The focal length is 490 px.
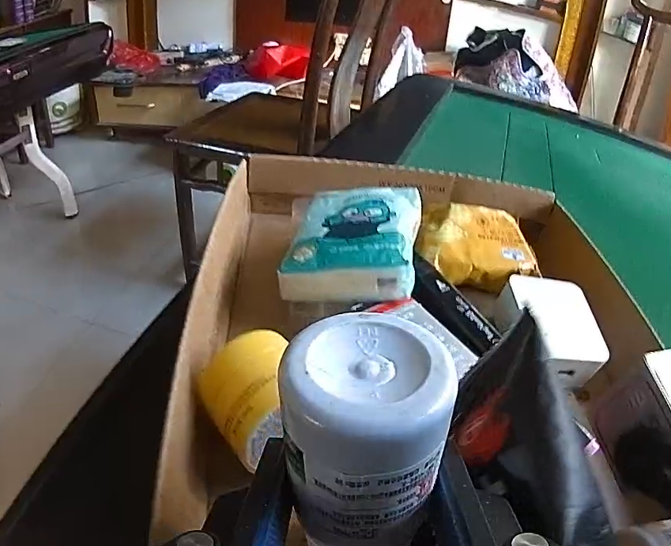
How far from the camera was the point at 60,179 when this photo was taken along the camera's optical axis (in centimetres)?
163.4

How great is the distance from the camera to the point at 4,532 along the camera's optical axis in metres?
0.14

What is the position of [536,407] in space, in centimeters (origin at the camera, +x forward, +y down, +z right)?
(10.5, 3.1, 4.7)

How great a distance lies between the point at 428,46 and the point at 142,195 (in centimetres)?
142.2

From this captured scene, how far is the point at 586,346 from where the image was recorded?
0.20 m

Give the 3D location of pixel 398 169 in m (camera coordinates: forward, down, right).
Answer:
(0.289, -0.063, 0.037)

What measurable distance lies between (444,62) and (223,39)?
1.22 m

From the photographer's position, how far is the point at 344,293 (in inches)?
7.76

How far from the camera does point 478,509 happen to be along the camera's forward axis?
0.08 meters

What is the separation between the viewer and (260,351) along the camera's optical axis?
0.512ft

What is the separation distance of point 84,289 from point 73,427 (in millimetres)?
1399

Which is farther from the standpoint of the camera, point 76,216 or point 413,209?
point 76,216

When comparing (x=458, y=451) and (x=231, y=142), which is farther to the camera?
(x=231, y=142)

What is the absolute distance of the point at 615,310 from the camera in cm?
22.6

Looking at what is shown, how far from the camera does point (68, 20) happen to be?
2.45 metres

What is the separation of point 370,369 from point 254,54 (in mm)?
2386

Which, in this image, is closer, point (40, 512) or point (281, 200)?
point (40, 512)

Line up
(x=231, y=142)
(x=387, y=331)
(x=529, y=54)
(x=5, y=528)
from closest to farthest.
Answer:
1. (x=387, y=331)
2. (x=5, y=528)
3. (x=231, y=142)
4. (x=529, y=54)

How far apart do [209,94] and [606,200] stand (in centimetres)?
167.3

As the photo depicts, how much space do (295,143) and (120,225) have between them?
921mm

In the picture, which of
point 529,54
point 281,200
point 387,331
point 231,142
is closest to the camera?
point 387,331

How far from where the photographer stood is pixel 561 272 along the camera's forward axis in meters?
0.27

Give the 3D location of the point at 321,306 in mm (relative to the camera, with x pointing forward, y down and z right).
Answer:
(206, 14, -6)
